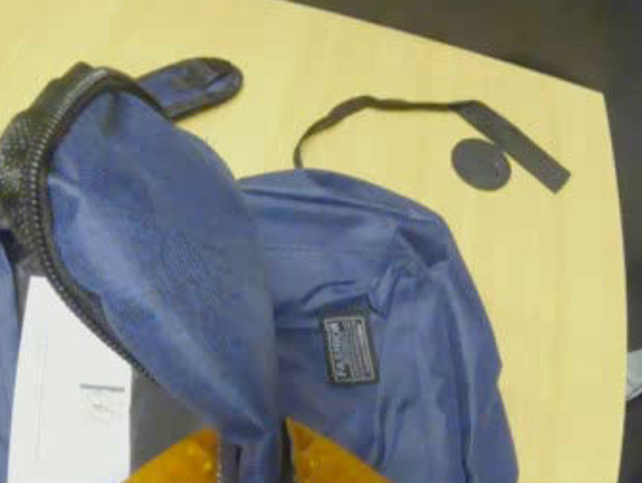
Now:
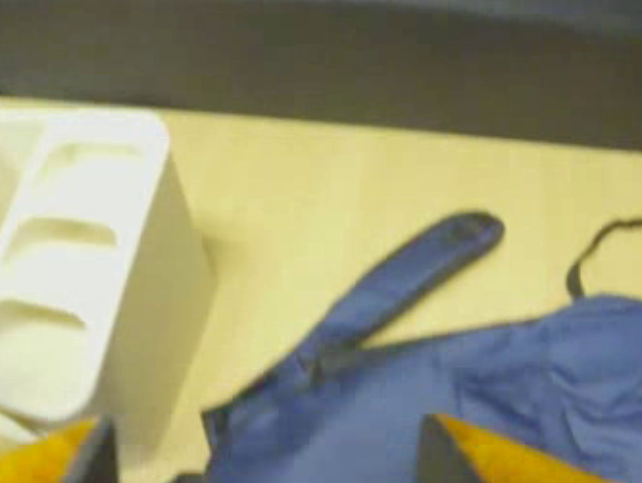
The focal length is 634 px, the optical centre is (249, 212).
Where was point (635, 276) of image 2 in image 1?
[375, 159]
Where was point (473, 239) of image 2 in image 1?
[204, 87]
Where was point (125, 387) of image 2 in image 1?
out of view
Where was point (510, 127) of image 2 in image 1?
out of view
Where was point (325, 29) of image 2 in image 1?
out of view
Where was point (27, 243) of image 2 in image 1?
out of view
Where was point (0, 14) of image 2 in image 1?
out of view
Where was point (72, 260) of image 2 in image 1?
out of view
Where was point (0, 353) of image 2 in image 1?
out of view
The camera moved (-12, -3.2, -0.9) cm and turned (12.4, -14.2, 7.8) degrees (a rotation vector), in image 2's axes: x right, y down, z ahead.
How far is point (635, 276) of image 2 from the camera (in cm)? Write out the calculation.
Same point in image 1: (375, 159)
Lens distortion: too large to triangulate
Depth ≈ 48.7 cm
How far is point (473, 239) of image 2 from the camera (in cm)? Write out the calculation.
Same point in image 1: (204, 87)
Lens distortion: too large to triangulate
Depth ≈ 53.7 cm
